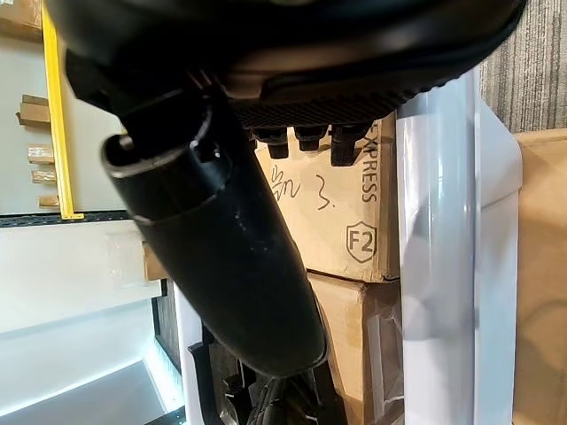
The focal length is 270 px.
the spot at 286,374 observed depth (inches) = 3.8
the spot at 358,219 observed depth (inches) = 7.6
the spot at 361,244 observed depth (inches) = 7.7
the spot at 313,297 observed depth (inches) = 3.7
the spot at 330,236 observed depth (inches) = 8.1
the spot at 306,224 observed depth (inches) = 8.6
